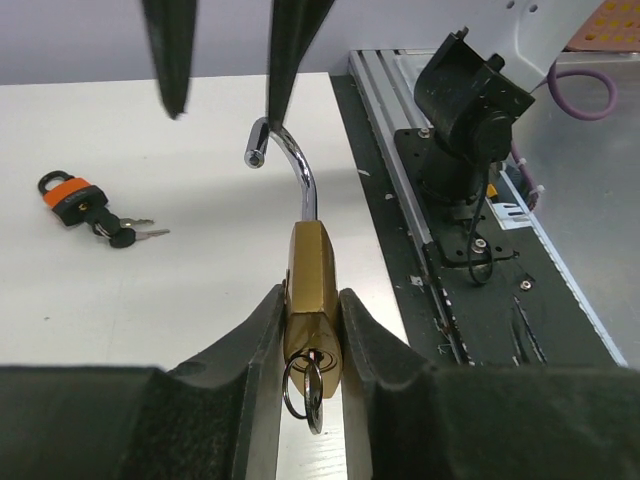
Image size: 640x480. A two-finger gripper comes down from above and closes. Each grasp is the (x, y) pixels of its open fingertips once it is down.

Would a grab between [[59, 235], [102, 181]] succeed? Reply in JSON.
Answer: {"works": true}

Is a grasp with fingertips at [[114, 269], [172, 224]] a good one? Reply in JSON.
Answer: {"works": false, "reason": "misses"}

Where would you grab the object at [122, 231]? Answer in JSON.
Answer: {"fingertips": [[65, 239], [120, 195]]}

